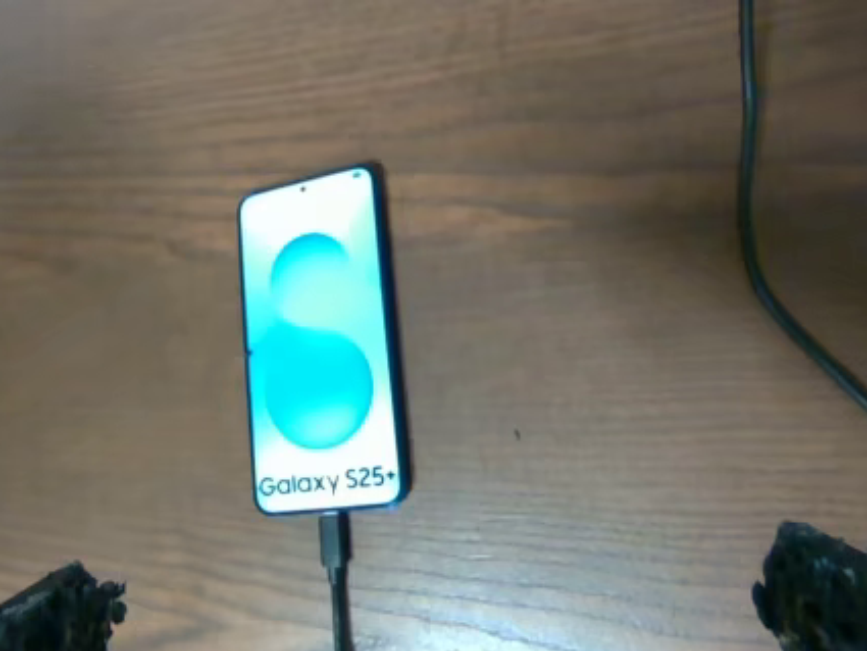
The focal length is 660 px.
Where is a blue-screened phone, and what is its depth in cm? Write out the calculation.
Location: (325, 390)
Endpoints: (308, 180), (333, 509)
Apparent size = √((333 - 308)² + (509 - 180)²) = 330 px
Real size ≈ 15.5 cm
Depth = focal length × real size / apparent size = 660 × 15.5 / 330 = 31.0 cm
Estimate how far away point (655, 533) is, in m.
0.257
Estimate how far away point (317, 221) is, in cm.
31.2
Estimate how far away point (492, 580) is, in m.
0.275
